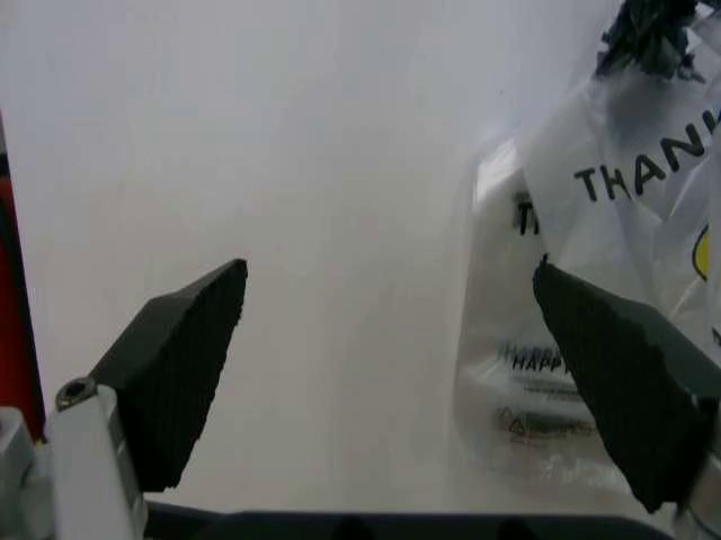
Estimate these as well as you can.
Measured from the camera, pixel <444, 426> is 518 mm away.
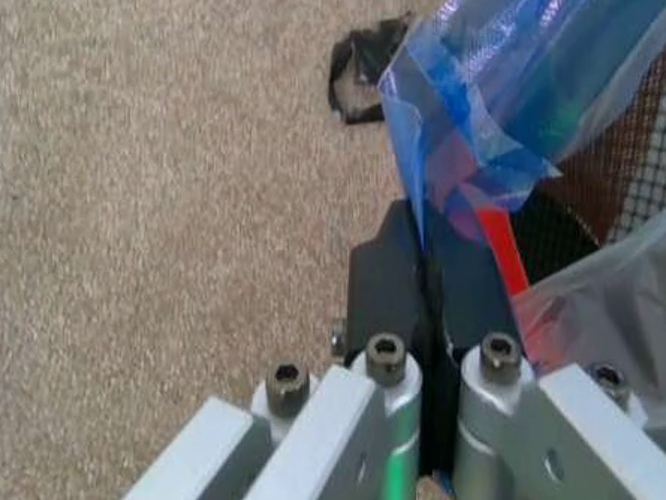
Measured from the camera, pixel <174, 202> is 318 mm away.
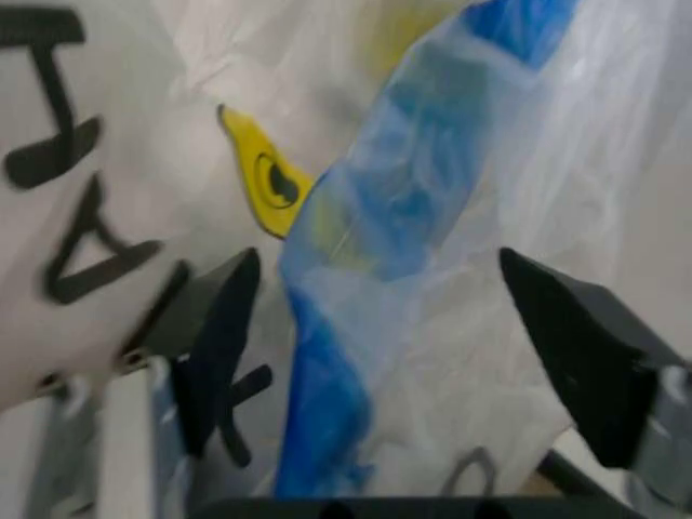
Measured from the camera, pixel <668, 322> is 297 mm away.
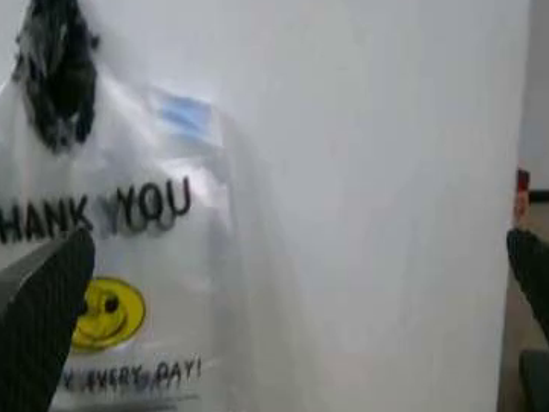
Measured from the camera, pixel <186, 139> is 513 mm away.
